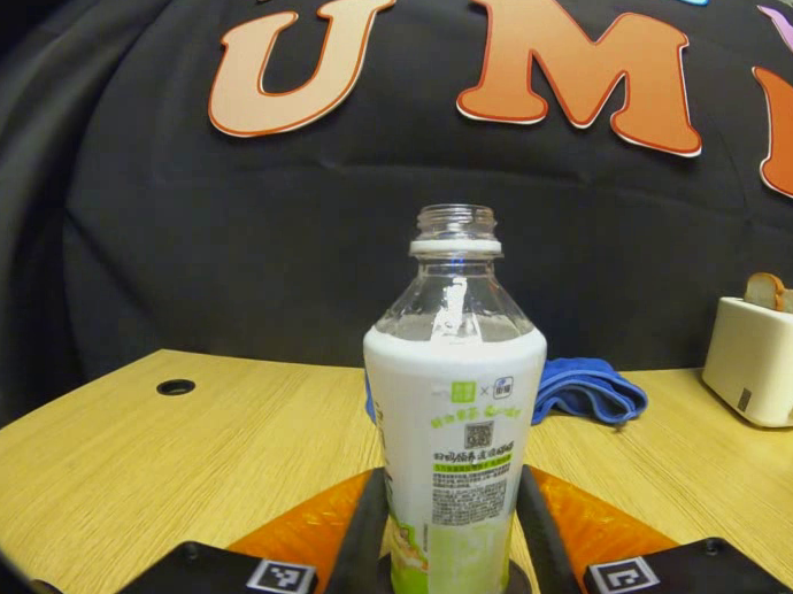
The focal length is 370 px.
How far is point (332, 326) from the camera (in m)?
0.486
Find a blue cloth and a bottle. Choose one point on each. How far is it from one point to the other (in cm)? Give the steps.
Blue cloth: pixel (584, 387), depth ≈ 37.7 cm
Bottle: pixel (452, 345), depth ≈ 9.1 cm
Offset across the image ≈ 16.9 cm
Depth offset = 37.7 - 9.1 = 28.6 cm
Straight-line distance = √(offset across the image² + depth offset²) = √(16.9² + 28.6²) = 33.2 cm
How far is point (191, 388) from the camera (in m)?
0.384
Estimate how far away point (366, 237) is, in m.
0.443
